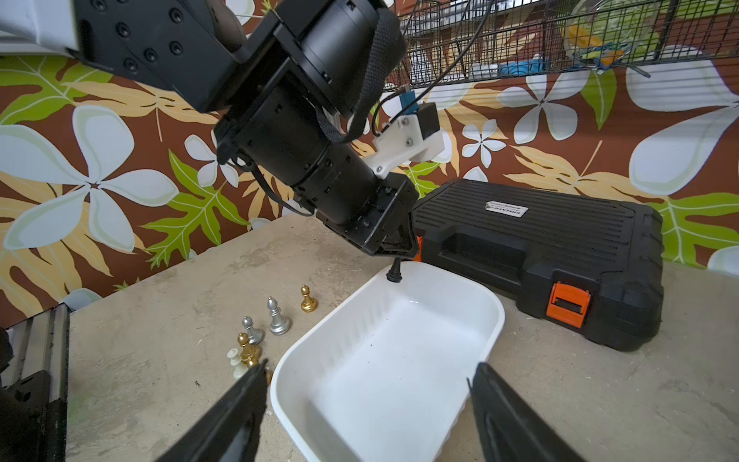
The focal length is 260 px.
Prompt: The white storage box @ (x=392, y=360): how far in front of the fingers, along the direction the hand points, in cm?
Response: around 15.8 cm

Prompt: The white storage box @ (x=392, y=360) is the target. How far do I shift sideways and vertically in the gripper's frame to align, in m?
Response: right: 0.029 m, then down: 0.190 m

